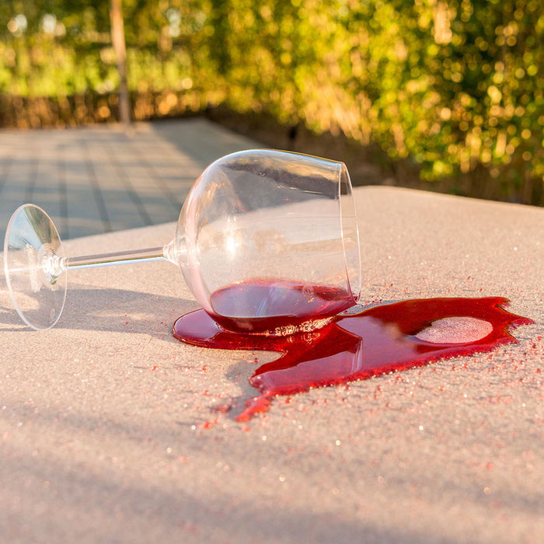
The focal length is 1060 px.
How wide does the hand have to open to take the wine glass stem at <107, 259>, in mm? Around 7 mm across.
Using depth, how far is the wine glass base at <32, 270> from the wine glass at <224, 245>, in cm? They're about 13.0 cm apart.
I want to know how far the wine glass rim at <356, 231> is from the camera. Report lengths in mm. About 585 mm.
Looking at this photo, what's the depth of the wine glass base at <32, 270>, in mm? Approximately 628 mm.
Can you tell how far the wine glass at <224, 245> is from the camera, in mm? About 571 mm from the camera.
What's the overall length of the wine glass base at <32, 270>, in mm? I make the wine glass base at <32, 270> about 74 mm.
